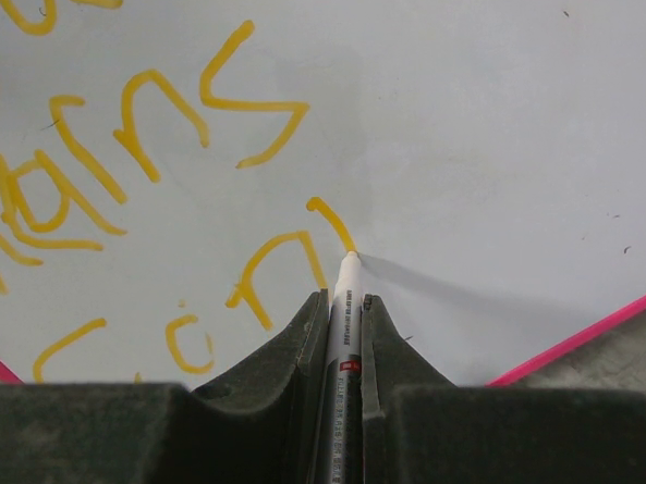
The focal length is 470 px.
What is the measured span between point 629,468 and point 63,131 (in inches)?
7.45

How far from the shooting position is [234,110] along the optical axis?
168 mm

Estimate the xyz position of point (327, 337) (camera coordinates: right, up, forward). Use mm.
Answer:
(1, -25, 121)

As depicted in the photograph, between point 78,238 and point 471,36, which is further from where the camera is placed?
point 78,238

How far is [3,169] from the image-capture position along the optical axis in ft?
0.58

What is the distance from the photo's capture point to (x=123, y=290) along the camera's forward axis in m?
0.19

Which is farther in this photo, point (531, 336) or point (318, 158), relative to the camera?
point (531, 336)

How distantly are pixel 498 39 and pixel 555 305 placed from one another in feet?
0.35

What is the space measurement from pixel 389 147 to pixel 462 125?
1.05 inches

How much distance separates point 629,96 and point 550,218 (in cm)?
5.0

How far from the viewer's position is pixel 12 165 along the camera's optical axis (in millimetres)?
177

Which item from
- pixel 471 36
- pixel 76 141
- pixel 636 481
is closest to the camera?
pixel 636 481

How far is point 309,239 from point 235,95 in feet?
0.19

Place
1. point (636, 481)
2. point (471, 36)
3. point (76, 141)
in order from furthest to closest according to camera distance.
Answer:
1. point (76, 141)
2. point (471, 36)
3. point (636, 481)

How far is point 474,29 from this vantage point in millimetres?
152

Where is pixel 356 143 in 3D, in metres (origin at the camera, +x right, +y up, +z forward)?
(0.012, 0.035, 0.169)

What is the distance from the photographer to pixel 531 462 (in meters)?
0.03

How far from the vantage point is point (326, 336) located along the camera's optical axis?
0.396 feet

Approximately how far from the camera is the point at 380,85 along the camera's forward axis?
161mm

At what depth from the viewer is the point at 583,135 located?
0.528 ft

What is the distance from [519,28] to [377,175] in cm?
6.8

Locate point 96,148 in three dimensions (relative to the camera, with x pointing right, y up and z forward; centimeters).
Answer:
(-8.0, 3.3, 17.5)

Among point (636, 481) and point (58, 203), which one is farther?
point (58, 203)
